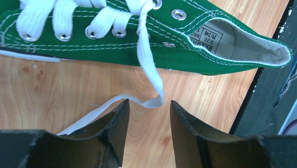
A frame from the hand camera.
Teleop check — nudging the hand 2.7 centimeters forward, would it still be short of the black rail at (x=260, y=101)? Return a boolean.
true
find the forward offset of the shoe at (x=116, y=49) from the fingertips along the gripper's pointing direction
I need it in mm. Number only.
8
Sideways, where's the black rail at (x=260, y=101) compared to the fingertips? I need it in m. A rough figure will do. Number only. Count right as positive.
0.19
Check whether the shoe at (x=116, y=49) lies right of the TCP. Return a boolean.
false
